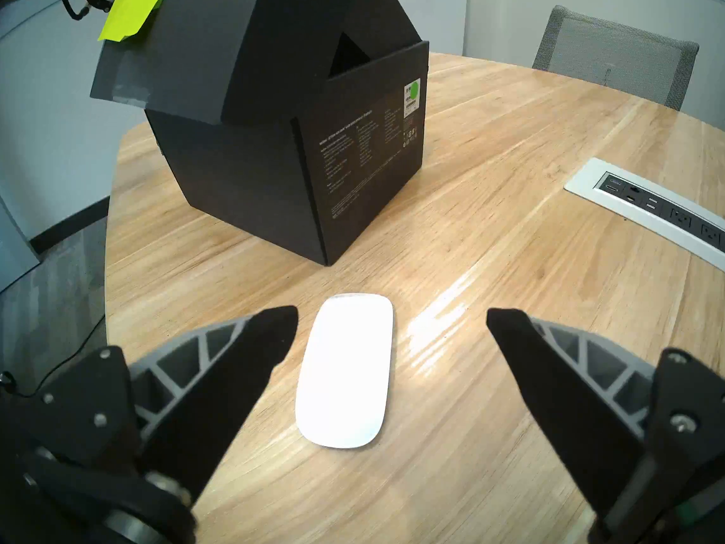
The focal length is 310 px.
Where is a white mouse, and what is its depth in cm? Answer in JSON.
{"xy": [343, 385], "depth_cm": 18.8}
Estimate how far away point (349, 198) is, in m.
0.272
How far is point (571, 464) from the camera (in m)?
0.061
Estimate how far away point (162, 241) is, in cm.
31.1
